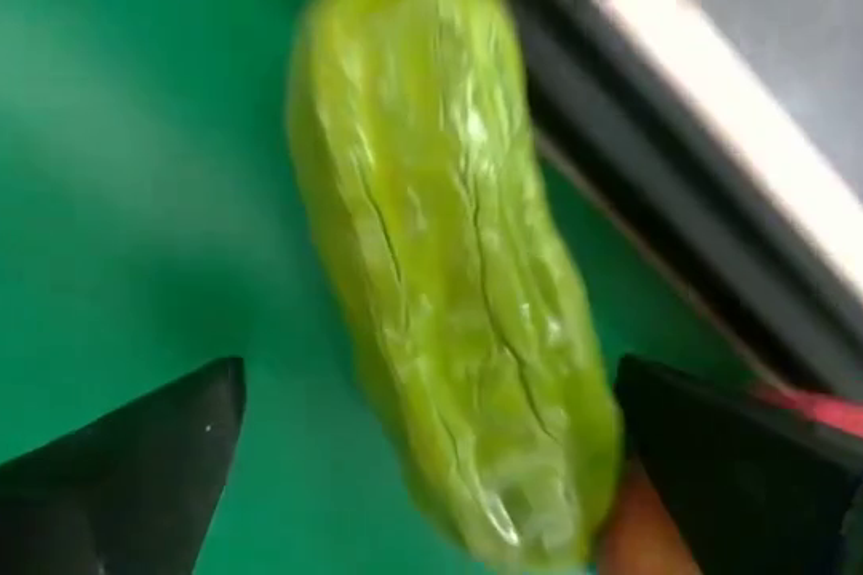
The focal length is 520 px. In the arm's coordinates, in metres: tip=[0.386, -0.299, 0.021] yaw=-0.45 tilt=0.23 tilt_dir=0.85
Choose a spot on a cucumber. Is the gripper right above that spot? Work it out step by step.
Cucumber: at (454, 273)
Spot straight below the gripper: (443, 377)
Gap right in the picture ≈ -0.002 m
Gap up in the picture ≈ 0.025 m
Picture right, in the arm's axes = (cos(yaw), sin(yaw)) = (cos(-0.45), sin(-0.45)) = (0.900, -0.435)
Picture up, in the arm's axes = (-sin(yaw), cos(yaw)) = (0.435, 0.900)
Move = gap right × picture right + gap up × picture up = -0.002 × (0.900, -0.435) + 0.025 × (0.435, 0.900) = (0.009, 0.023) m
New position = tip + move = (0.386, -0.299) + (0.009, 0.023) = (0.395, -0.276) m
Length of the move = √(0.009² + 0.023²) = 0.025 m
Lined up (within 0.02 m)? 0.025 ≥ 0.02, so no
